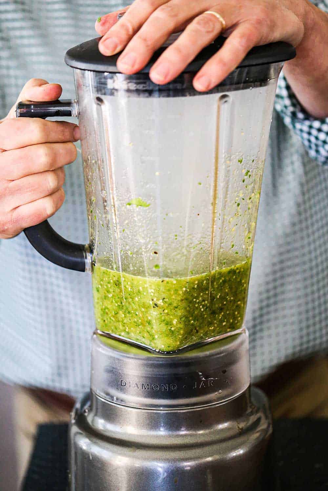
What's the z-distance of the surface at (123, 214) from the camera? Somewhere near 63.0 centimetres.
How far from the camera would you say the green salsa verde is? Depth: 63.0 centimetres.
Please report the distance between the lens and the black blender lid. 56.5 centimetres from the camera.
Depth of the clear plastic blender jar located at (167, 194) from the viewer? Its depth is about 61.2 centimetres.
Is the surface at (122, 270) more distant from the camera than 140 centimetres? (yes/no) no
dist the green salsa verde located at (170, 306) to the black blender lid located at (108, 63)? Around 19.5 centimetres, point to point.
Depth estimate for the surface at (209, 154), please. It's roughly 60.6 centimetres from the lens.
